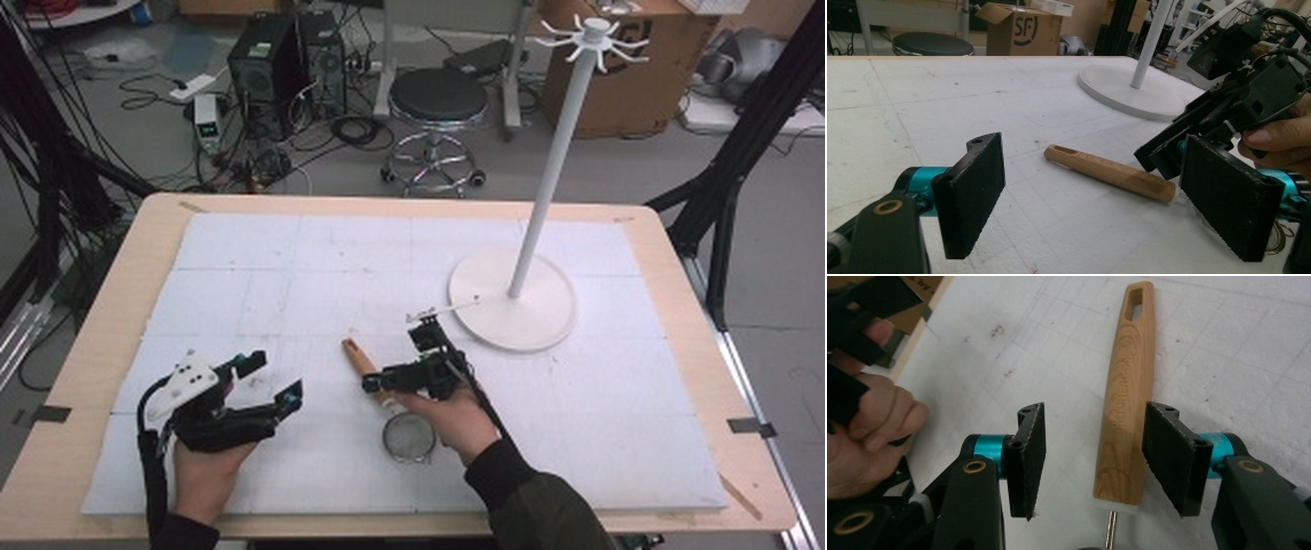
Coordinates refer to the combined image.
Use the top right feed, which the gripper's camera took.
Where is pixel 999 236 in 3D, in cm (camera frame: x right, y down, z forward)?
(-4.5, 6.4, 16.1)

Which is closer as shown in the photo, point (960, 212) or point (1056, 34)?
point (960, 212)

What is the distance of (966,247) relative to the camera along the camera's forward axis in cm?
6.8

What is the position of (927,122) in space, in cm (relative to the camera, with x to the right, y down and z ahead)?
(-14.2, -1.4, 24.6)

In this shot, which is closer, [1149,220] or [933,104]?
[1149,220]

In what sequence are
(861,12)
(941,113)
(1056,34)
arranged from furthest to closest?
(1056,34), (861,12), (941,113)

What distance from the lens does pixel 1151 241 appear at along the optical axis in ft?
0.605

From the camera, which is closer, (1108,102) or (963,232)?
(963,232)

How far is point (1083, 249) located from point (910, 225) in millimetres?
135

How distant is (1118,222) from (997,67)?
0.328 metres

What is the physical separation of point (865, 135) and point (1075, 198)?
0.616ft

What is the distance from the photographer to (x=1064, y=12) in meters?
1.930

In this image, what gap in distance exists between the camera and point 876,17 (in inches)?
58.69

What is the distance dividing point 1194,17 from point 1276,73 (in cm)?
423.4

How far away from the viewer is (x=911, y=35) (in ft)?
3.547

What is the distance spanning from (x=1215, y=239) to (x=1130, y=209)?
0.237 ft

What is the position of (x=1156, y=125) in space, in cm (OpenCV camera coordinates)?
(12.9, -1.8, 36.6)

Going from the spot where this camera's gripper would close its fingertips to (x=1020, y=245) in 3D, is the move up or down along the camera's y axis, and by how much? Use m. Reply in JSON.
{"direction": "down", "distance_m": 0.062}

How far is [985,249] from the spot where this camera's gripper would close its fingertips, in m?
0.094

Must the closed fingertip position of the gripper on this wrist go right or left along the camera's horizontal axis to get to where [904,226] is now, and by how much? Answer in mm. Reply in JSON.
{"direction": "left", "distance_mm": 44}

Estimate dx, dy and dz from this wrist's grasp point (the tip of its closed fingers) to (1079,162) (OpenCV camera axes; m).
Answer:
(0.000, 0.015, 0.109)

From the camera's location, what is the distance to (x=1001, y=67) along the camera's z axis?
42.6 cm

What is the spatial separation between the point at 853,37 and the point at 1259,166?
2.505m

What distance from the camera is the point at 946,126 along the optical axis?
24.8cm

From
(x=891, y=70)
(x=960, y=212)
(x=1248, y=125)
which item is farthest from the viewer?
(x=891, y=70)

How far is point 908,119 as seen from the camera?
0.243 metres

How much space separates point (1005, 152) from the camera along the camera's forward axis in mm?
234
